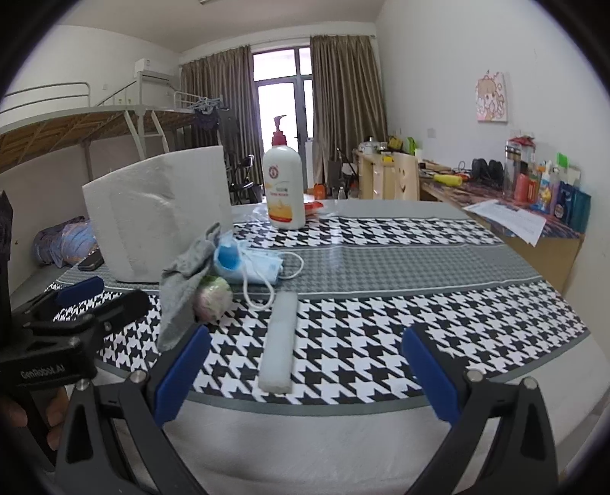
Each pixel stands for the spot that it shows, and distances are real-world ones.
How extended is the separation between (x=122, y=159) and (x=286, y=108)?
101.47 inches

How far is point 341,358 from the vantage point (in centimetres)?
16.7

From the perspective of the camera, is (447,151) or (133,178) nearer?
(133,178)

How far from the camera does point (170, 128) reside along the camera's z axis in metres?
2.794

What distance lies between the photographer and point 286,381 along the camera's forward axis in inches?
5.71

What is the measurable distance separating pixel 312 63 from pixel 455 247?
3795 mm

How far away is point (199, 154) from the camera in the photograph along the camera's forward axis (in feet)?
0.868

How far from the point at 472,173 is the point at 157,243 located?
4.144 ft

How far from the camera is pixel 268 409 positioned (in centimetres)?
13.1

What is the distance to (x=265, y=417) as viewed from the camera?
0.412ft

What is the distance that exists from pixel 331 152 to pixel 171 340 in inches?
140.08

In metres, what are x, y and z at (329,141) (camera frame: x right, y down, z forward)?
(0.357, -1.786, 3.189)

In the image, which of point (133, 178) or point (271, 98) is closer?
point (133, 178)

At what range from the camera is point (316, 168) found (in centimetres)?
343.9

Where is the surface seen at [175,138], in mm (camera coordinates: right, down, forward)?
(-2202, -2046, 3117)

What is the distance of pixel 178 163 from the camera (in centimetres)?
22.1

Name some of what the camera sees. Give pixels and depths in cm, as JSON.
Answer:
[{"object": "round pinkish-green ball", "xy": [214, 297], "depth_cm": 19.0}, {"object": "blue face mask", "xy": [260, 267], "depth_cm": 25.6}, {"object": "flat grey foam strip", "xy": [280, 338], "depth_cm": 18.0}]

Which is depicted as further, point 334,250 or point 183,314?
point 334,250
